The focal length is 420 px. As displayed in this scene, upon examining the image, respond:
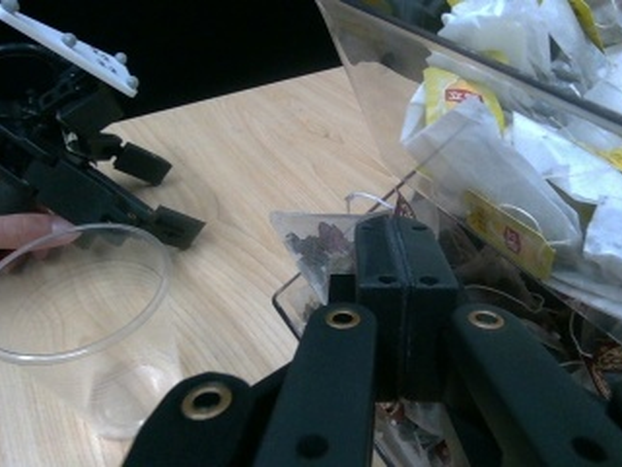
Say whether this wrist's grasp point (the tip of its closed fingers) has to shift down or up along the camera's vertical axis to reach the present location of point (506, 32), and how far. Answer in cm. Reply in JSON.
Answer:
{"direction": "up", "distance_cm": 7.0}

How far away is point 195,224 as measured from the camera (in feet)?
1.013

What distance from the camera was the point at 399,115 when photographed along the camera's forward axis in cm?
13.9

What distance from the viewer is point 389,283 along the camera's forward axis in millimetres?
84

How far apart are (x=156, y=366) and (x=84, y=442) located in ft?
0.223

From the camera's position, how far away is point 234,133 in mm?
451

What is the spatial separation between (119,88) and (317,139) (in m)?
0.226

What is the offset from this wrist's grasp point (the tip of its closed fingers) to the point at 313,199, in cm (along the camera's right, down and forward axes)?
(-1.5, -3.6, 25.9)

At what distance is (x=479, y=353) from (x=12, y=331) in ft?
0.616

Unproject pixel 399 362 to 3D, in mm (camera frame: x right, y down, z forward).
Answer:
(18, 26, 82)

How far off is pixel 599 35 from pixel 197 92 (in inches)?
38.43

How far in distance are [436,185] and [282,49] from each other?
3.680ft

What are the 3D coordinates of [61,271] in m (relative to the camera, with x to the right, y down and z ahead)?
(-0.119, 0.018, 0.212)

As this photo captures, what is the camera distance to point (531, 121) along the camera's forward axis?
0.350 feet

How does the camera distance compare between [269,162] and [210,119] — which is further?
[210,119]

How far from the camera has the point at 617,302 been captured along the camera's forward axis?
104mm

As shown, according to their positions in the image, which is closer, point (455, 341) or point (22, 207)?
point (455, 341)

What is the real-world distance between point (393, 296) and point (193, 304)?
22.6 cm

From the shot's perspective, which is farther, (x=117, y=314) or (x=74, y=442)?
(x=117, y=314)

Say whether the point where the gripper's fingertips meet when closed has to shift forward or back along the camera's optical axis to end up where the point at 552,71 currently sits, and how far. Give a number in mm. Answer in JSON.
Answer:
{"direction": "forward", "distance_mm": 35}

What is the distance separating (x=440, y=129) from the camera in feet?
0.375

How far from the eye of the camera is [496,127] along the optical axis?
0.343 ft

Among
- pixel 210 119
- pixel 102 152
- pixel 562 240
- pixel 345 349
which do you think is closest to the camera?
pixel 345 349

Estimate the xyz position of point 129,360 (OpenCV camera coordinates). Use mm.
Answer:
(-71, 50, 172)

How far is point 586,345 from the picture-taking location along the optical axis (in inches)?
6.06

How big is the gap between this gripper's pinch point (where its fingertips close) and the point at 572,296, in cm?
5.8

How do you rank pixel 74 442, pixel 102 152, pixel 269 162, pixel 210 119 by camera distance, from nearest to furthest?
pixel 74 442, pixel 102 152, pixel 269 162, pixel 210 119
